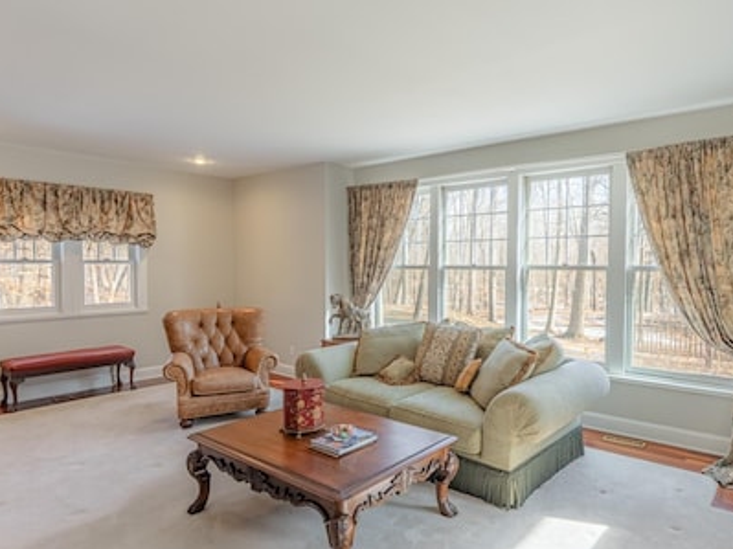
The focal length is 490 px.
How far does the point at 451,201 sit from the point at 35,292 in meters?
4.47

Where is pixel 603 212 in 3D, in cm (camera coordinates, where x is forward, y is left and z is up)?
(390, -207, 54)

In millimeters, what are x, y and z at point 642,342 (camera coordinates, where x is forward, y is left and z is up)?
(3644, -2272, -561)

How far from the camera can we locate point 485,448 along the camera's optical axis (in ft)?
8.98

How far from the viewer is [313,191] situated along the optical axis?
19.3 feet

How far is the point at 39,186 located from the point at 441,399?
4.81 meters

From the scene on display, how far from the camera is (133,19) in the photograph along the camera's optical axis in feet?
8.49

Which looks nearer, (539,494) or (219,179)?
(539,494)

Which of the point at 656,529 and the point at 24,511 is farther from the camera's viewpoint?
the point at 24,511

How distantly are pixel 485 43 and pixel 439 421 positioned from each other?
7.20 feet

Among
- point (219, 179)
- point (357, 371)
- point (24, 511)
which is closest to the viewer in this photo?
point (24, 511)

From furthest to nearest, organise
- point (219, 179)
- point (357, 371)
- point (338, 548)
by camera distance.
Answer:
point (219, 179), point (357, 371), point (338, 548)

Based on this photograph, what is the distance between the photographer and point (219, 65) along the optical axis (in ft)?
10.1

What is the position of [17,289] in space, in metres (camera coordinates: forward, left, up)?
(5.70, 3.47, -0.15)

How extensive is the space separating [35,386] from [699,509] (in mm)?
6086

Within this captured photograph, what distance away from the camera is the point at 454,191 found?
507 cm

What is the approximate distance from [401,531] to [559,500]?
956mm

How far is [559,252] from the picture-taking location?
4172 millimetres

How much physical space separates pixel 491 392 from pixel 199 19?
2628 mm

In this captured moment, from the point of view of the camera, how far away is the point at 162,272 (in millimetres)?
6523

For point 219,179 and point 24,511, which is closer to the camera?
point 24,511

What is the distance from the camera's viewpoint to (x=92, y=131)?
4829 millimetres

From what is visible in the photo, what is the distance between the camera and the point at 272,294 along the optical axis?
650 centimetres
